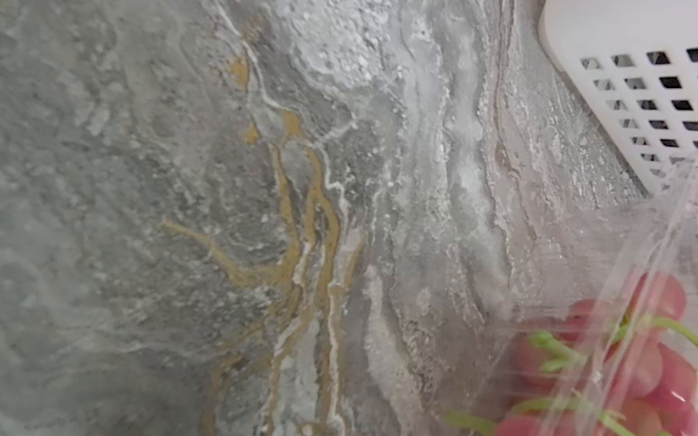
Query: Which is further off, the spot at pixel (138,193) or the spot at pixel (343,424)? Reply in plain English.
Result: I think the spot at pixel (343,424).
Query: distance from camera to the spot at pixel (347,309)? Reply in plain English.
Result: 5.5 inches or so.
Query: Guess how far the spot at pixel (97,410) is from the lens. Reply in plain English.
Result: 4.3 inches from the camera.
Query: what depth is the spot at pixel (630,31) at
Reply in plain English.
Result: Roughly 5.9 inches.
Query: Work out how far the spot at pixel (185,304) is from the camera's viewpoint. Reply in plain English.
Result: Its depth is about 4.7 inches.
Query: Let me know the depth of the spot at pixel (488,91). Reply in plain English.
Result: Around 6.8 inches.
